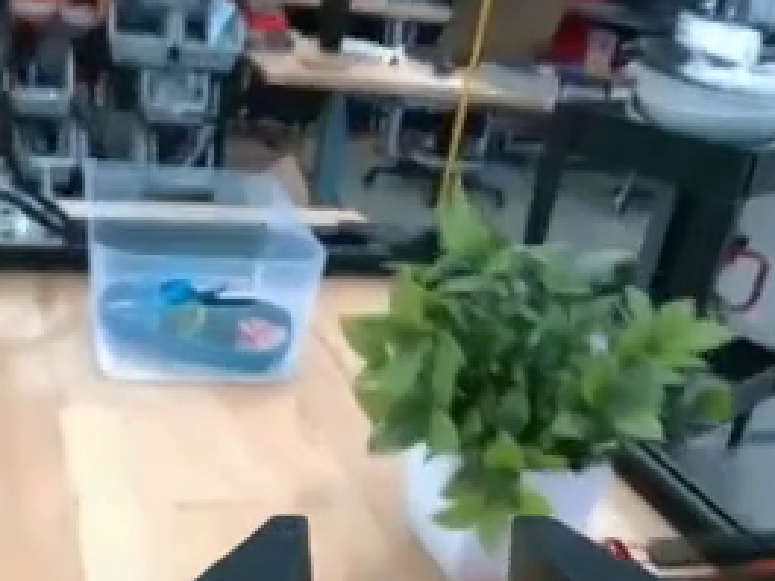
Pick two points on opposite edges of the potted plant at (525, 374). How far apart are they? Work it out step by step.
True span: about 11.2 cm
Opposite edges: (434, 258), (609, 480)
Apparent span = sqrt((609 - 434)^2 + (480 - 258)^2) = 283 px
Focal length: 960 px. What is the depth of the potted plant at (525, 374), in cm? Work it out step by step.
Depth = focal length * true span / apparent span = 960 * 11.2 / 283 = 38.0 cm
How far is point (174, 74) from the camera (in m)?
2.09
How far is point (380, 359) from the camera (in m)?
0.37
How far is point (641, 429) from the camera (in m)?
0.35
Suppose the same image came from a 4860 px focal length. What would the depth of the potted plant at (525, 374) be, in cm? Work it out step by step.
Depth = focal length * true span / apparent span = 4860 * 11.2 / 283 = 192.3 cm
